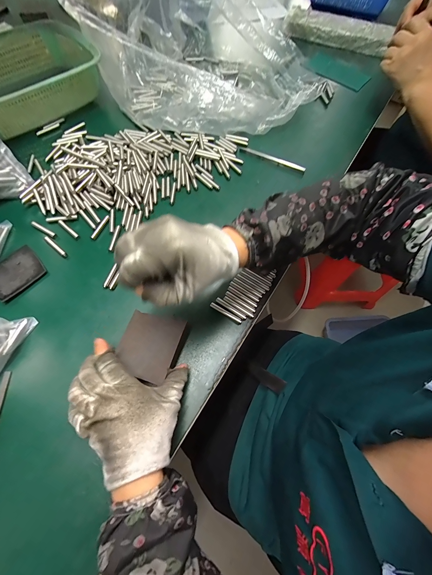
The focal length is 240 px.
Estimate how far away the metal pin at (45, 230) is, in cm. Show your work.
Edges: (31, 222), (55, 237)
Real size ≈ 4.5 cm
Size in pixels = √((55 - 31)² + (237 - 222)²) = 28 px
Distance = focal length × real size / size in pixels = 240 × 4.5 / 28 = 38.6 cm
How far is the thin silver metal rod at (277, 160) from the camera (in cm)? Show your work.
Edges: (239, 148), (305, 171)
Real size ≈ 13.6 cm
Size in pixels = √((305 - 239)² + (171 - 148)²) = 70 px
Distance = focal length × real size / size in pixels = 240 × 13.6 / 70 = 46.6 cm
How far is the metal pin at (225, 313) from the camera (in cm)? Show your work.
Edges: (210, 303), (241, 323)
Real size ≈ 5.0 cm
Size in pixels = √((241 - 210)² + (323 - 303)²) = 37 px
Distance = focal length × real size / size in pixels = 240 × 5.0 / 37 = 32.4 cm
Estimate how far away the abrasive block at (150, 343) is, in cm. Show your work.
Edges: (172, 318), (139, 381)
Real size ≈ 8.8 cm
Size in pixels = √((172 - 139)² + (381 - 318)²) = 71 px
Distance = focal length × real size / size in pixels = 240 × 8.8 / 71 = 29.7 cm
